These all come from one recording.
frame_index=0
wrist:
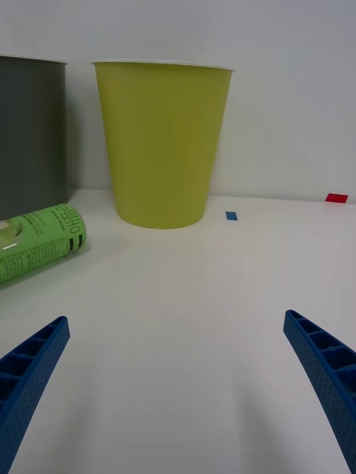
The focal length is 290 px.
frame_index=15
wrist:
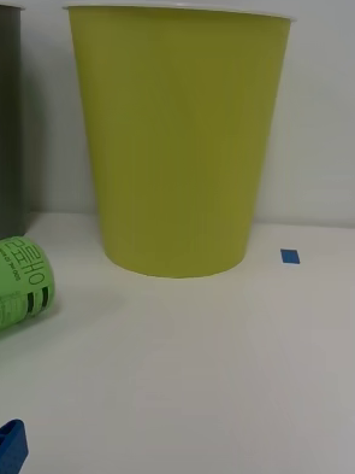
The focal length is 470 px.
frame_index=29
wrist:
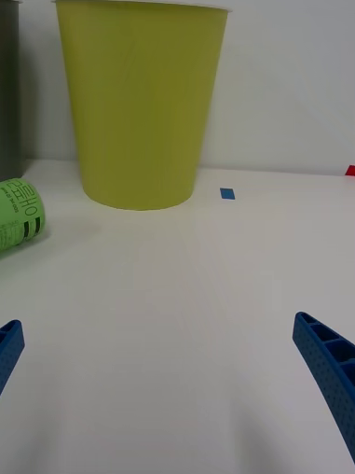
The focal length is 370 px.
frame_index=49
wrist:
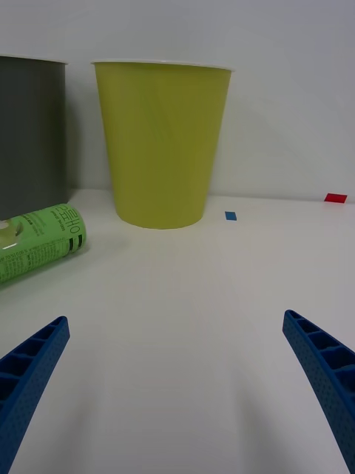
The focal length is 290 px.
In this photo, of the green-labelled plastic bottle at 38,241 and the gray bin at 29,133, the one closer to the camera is the green-labelled plastic bottle.
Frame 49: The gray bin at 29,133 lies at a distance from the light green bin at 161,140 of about 0.194 meters.
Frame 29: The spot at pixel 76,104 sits 0.416 meters from the camera.
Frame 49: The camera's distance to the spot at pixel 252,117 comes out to 0.542 meters.
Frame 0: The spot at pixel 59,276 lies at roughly 0.341 meters from the camera.
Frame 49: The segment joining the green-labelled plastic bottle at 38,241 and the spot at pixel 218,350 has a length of 0.223 meters.
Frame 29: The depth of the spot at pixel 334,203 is 0.528 meters.
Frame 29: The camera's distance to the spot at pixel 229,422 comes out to 0.226 meters.
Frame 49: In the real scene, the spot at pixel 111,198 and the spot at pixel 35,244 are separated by 0.274 meters, point to point.
